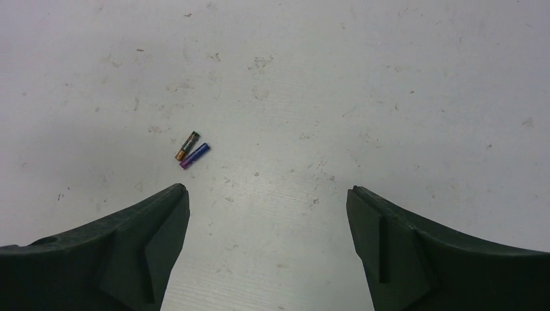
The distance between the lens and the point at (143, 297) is 4 inches.
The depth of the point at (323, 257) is 12 inches.
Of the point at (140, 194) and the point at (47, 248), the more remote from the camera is the point at (140, 194).
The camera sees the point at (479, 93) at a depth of 13 inches.
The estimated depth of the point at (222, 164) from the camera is 14 inches.
